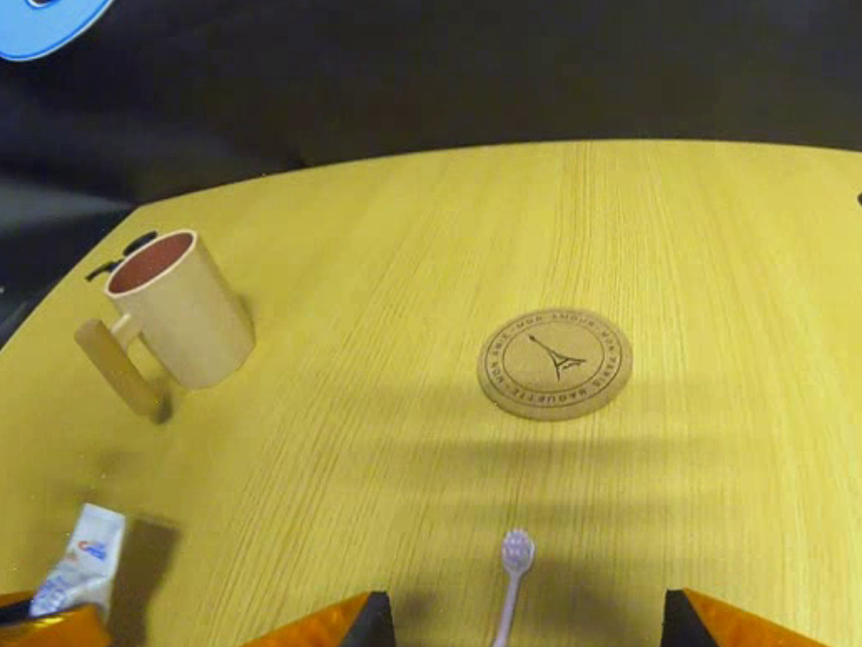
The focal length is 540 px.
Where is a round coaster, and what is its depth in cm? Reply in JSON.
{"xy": [557, 360], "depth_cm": 32.4}
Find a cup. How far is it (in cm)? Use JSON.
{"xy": [177, 310], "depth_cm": 30.5}
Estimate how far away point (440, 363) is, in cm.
33.8
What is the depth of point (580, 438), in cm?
28.3
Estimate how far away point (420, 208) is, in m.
0.489
